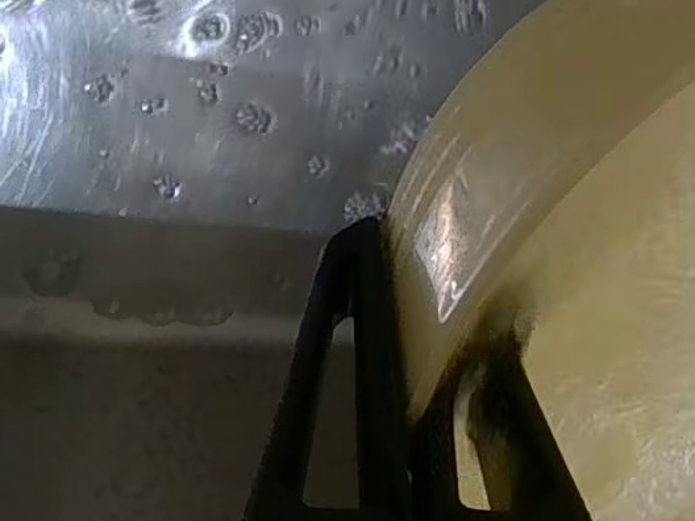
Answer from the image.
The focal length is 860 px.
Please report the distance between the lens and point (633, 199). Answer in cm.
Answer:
Approximately 16 centimetres
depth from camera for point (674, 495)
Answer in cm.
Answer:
Approximately 16 centimetres
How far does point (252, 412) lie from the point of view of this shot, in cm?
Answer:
Approximately 36 centimetres
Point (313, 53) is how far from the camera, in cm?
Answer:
Approximately 37 centimetres
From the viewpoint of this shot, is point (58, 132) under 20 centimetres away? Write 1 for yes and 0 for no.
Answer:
0
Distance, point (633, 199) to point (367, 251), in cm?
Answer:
Approximately 6 centimetres
